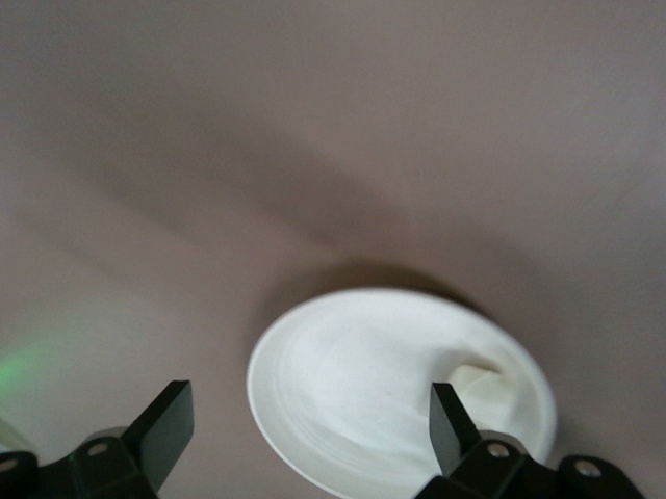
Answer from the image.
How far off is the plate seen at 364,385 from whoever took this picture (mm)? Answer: About 293 millimeters from the camera.
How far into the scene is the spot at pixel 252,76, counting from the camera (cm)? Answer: It's roughly 21.8 centimeters from the lens.
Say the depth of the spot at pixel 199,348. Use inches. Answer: It's about 12.5 inches away.
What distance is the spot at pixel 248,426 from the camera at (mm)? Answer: Around 347 millimeters.
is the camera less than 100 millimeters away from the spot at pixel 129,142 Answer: no
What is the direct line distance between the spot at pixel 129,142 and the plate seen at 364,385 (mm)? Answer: 228 millimeters
